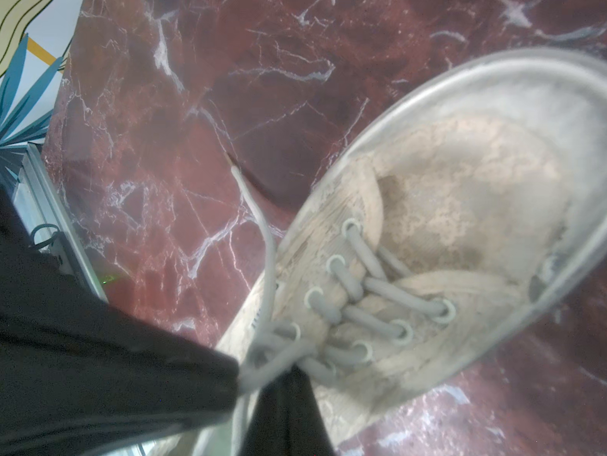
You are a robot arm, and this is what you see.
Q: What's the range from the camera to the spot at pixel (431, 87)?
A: The spot at pixel (431, 87) sits about 10.0 centimeters away.
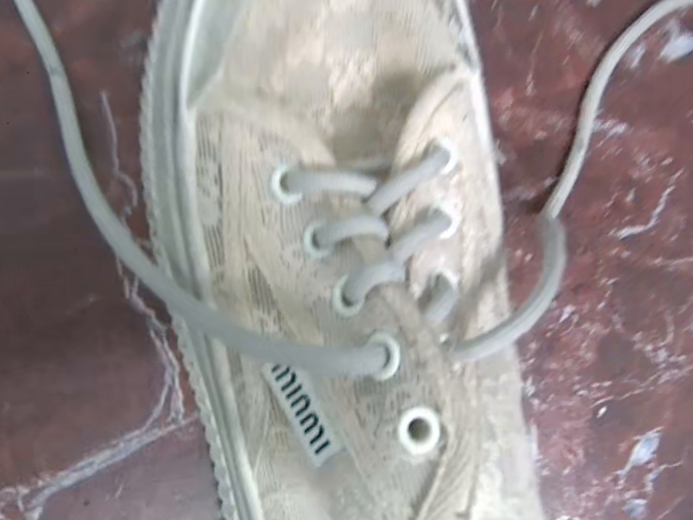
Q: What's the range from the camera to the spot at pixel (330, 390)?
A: The spot at pixel (330, 390) sits about 15.4 centimeters away.
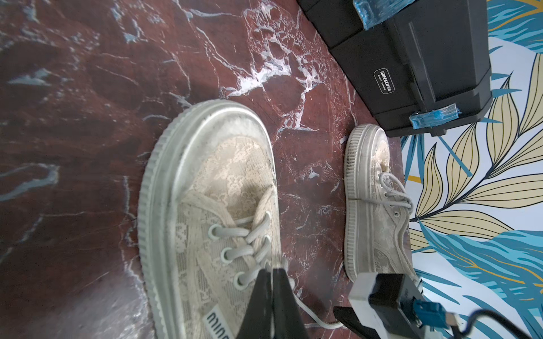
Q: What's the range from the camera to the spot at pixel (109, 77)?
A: The spot at pixel (109, 77) sits about 12.7 centimeters away.
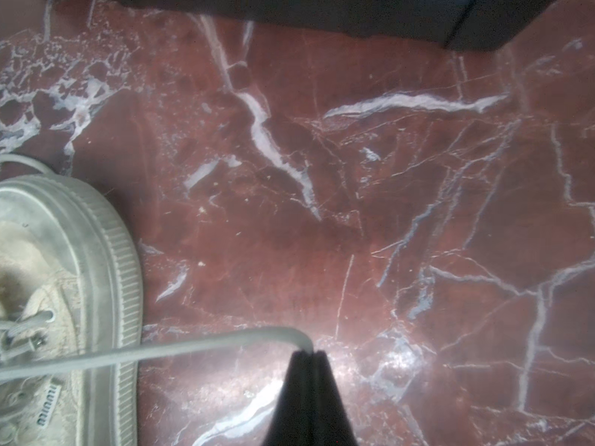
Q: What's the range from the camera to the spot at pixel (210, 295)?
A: The spot at pixel (210, 295) sits about 20.3 centimeters away.
